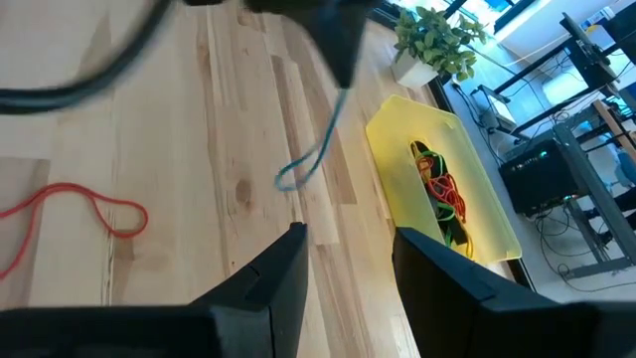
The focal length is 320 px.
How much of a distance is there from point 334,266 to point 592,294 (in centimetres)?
323.1

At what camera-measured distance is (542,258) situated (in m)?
2.47

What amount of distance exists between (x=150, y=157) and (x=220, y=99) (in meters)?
0.11

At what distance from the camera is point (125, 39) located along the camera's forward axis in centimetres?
32.6

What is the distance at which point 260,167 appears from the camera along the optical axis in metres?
0.35

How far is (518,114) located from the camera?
3.27 meters

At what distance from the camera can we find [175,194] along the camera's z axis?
28.5 centimetres

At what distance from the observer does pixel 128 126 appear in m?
0.29

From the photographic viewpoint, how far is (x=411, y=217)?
41.3 centimetres

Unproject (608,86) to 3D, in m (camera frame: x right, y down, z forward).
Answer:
(2.248, -0.745, 2.532)

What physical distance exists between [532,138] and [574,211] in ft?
2.27

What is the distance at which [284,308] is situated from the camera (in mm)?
68

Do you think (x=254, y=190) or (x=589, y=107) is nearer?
(x=254, y=190)

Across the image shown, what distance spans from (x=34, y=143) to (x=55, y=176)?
0.03 m

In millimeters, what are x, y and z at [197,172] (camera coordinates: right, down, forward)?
(-123, -7, 307)

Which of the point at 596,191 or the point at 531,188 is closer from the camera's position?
the point at 596,191

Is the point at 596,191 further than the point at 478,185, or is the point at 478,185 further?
the point at 596,191
